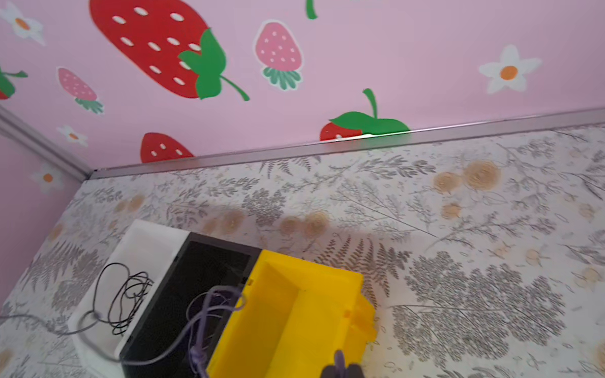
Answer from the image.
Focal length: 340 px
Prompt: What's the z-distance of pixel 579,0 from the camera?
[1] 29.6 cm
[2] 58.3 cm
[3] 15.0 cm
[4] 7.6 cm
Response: 1

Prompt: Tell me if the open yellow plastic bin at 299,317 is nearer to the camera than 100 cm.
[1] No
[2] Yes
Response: 2

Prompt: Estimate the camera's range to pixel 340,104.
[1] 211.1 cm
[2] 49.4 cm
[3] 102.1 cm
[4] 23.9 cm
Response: 2

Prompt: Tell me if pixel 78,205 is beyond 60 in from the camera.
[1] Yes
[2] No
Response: 2

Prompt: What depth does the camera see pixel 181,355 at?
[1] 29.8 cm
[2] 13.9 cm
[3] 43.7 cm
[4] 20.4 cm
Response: 3

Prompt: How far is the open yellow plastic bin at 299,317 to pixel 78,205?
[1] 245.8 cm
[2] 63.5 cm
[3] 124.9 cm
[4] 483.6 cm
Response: 2

